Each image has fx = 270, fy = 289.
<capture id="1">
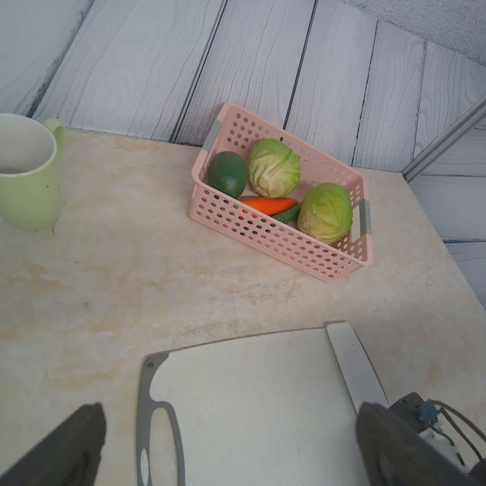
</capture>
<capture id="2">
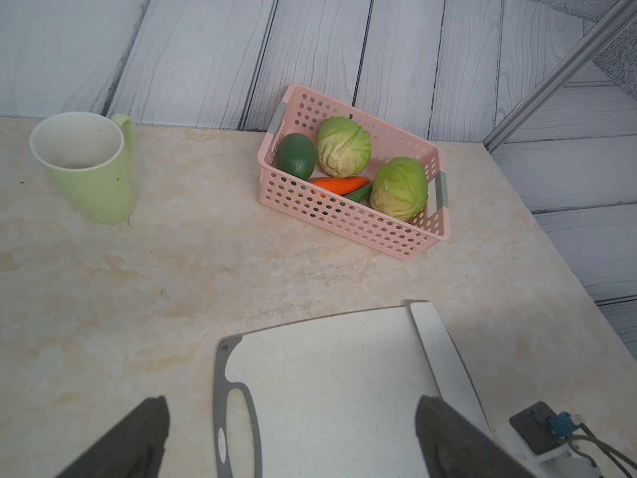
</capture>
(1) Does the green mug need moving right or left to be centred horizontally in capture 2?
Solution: right
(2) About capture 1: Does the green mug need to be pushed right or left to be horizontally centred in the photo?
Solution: right
